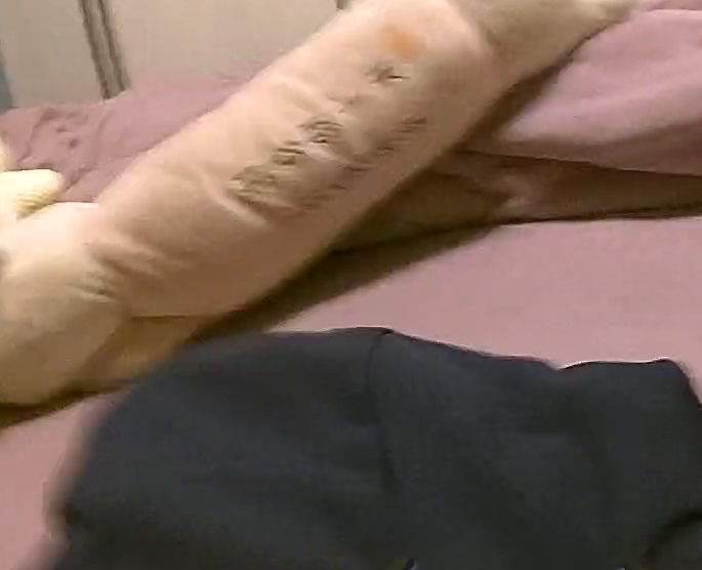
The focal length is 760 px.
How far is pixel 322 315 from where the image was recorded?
577 mm

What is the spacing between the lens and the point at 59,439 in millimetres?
529

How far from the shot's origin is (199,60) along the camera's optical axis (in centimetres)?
221.9

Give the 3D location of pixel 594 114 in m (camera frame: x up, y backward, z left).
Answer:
(0.140, -0.576, -0.188)

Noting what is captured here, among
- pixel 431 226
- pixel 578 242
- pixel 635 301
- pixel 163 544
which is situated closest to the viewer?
pixel 163 544

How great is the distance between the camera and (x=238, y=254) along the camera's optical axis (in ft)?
1.91

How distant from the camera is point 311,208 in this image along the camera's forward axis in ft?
1.93

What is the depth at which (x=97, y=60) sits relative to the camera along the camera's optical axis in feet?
7.49

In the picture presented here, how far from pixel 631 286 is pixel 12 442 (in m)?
0.47

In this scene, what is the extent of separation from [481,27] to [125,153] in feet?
1.60

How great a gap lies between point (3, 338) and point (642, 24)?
23.01 inches

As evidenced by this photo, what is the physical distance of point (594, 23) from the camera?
2.030 ft

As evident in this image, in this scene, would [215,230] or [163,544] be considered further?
[215,230]

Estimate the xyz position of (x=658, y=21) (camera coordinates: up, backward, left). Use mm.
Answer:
(240, -604, -255)

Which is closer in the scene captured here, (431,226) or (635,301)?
(635,301)

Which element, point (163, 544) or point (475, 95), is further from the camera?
point (475, 95)

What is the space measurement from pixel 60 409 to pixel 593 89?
49.6 cm

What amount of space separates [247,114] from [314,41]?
88 mm

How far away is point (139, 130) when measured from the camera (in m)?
0.92

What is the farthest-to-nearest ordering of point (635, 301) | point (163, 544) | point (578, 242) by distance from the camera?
1. point (578, 242)
2. point (635, 301)
3. point (163, 544)

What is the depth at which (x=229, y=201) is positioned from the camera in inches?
22.54

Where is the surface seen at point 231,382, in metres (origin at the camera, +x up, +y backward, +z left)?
(-0.026, -0.210, 0.034)

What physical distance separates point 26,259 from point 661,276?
468mm
